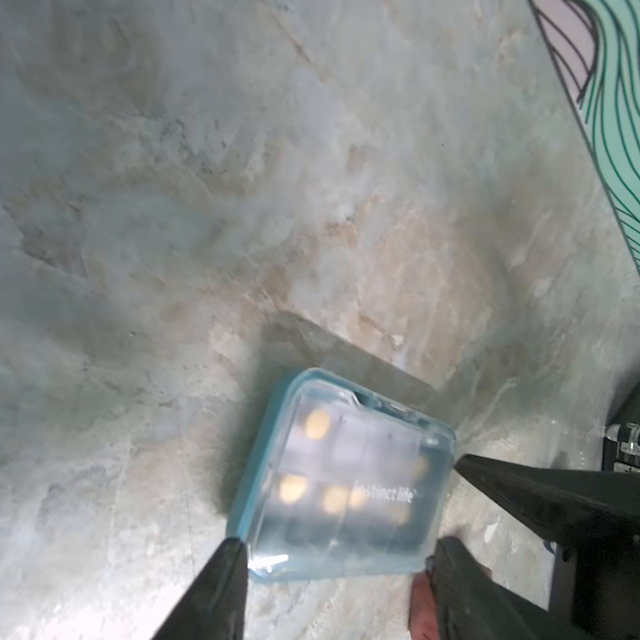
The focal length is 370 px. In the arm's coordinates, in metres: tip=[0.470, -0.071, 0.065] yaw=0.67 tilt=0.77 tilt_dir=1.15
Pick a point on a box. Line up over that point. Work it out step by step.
Box: at (344, 478)
Where the gripper would land: (246, 470)
Gap right in the picture ≈ 0.043 m
Gap up in the picture ≈ -0.016 m
Picture right, in the arm's axes = (cos(yaw), sin(yaw)) = (cos(0.67), sin(0.67)) = (0.784, 0.621)
Picture up, in the arm's axes = (-sin(yaw), cos(yaw)) = (-0.621, 0.784)
Move = gap right * picture right + gap up * picture up = 0.043 * (0.784, 0.621) + (-0.016) * (-0.621, 0.784) = (0.044, 0.014) m
New position = tip + move = (0.470, -0.071) + (0.044, 0.014) = (0.514, -0.057) m
Distance to move = sqrt(0.044^2 + 0.014^2) = 0.046 m
Already lined up (within 0.02 m)? 0.046 >= 0.02, so no
